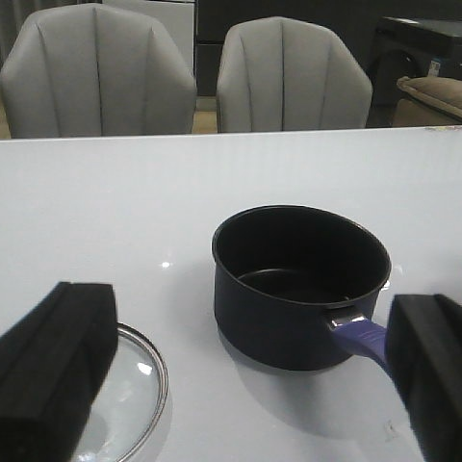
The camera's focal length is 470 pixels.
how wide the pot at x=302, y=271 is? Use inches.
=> 5.9
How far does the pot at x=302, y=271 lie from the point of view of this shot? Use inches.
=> 21.4
